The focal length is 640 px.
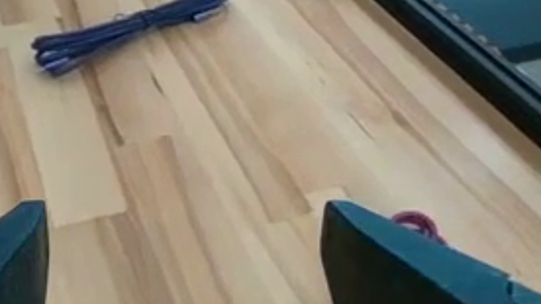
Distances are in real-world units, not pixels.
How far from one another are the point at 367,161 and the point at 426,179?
3.3cm

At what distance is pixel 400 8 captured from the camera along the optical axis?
1.679ft

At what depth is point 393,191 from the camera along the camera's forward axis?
0.38m

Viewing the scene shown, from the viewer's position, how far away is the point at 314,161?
0.39 metres

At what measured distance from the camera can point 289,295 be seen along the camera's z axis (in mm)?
318

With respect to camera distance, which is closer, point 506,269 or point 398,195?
point 506,269

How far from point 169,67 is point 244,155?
9.7 centimetres

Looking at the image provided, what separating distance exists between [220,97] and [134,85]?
5.9cm

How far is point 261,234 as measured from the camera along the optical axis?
13.49 inches

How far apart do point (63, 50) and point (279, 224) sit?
0.641ft

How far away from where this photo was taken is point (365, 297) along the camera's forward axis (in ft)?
0.32

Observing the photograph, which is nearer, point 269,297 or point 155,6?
point 269,297

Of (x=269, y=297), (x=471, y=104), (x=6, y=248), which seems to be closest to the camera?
(x=6, y=248)

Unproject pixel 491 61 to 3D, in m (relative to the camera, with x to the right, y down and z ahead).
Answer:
(0.144, -0.061, 0.459)

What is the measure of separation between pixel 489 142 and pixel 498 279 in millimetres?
355

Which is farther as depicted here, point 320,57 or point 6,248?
point 320,57

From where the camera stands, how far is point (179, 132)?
0.39m

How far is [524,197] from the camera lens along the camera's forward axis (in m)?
0.39

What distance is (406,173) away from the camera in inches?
15.44

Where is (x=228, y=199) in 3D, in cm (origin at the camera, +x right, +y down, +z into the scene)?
(-2.4, 2.6, 35.6)

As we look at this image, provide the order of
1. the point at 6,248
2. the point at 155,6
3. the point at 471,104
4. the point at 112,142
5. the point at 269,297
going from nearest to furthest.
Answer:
the point at 6,248 < the point at 269,297 < the point at 112,142 < the point at 471,104 < the point at 155,6

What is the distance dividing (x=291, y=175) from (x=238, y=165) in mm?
31

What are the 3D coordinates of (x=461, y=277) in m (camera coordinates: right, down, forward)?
(0.022, 0.015, 0.083)
